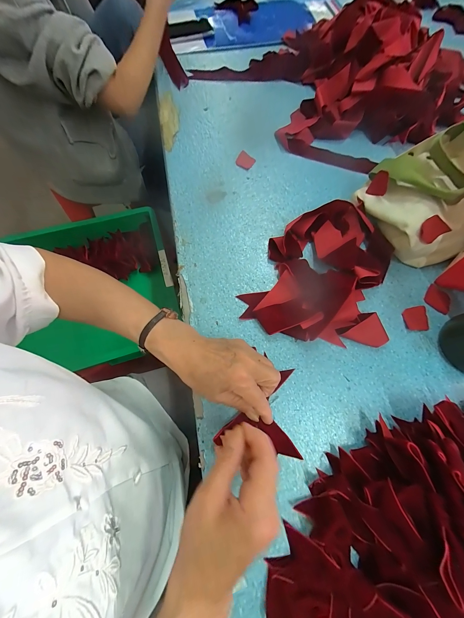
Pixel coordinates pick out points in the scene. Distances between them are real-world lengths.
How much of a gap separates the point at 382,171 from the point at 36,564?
0.541 metres

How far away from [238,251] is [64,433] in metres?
0.303

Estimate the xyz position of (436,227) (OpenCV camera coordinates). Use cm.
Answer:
(27.9, -11.1, 32.1)

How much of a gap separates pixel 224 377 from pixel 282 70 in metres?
0.739

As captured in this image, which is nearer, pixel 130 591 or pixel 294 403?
pixel 130 591

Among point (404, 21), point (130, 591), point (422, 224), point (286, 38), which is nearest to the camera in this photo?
point (130, 591)

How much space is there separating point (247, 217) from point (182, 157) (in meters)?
0.187

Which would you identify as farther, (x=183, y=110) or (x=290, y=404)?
(x=183, y=110)

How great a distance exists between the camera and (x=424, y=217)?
1.054 ft

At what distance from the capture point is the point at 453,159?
349mm

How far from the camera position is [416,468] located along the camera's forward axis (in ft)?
0.734

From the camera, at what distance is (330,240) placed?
0.365 meters

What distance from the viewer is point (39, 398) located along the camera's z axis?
0.581ft

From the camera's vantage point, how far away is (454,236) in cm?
33.7

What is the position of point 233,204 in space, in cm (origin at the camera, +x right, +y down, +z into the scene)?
(0.2, -18.3, 41.0)

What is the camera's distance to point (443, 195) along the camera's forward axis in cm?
31.7

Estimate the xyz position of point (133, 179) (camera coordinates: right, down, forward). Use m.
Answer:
(-0.308, -0.405, 0.735)

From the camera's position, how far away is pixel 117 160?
0.659m

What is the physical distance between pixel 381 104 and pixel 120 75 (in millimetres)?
508

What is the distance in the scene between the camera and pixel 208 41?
0.601 m

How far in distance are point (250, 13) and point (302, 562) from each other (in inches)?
44.01

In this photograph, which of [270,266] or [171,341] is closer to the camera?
[171,341]

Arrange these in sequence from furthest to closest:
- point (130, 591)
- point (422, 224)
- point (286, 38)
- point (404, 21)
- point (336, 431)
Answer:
point (286, 38) > point (404, 21) > point (422, 224) > point (336, 431) > point (130, 591)
